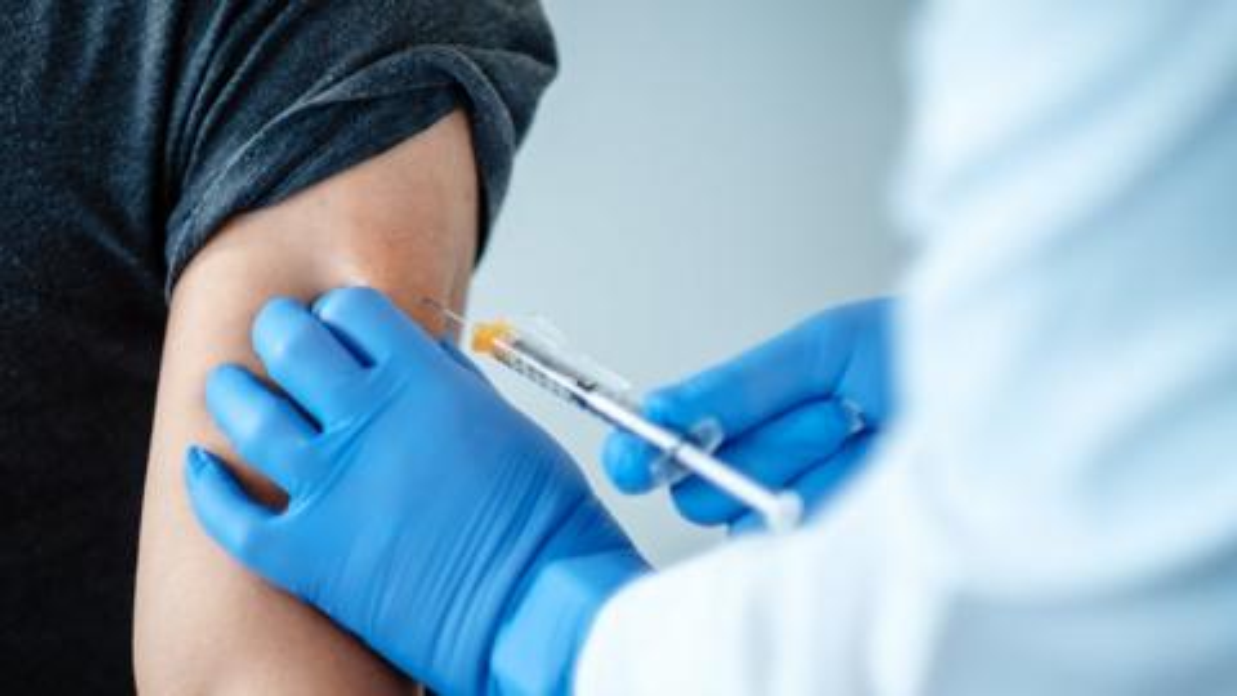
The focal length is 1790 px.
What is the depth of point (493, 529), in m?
0.50
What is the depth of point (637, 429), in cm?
49.7
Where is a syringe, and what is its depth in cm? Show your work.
Pixel: (619, 411)
Opposite edges: (429, 300), (797, 522)
Size in pixels = sqrt((797 - 429)^2 + (522 - 300)^2) = 430 px
Physical size: about 12.4 cm
Depth = focal length * physical size / size in pixels = 1790 * 12.4 / 430 = 51.6 cm
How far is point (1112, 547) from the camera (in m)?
0.33
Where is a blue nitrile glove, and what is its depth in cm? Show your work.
Pixel: (776, 413)
Opposite edges: (624, 491), (887, 357)
Size in pixels = sqrt((887 - 624)^2 + (491 - 357)^2) = 295 px
Physical size: about 9.1 cm
Depth = focal length * physical size / size in pixels = 1790 * 9.1 / 295 = 55.2 cm
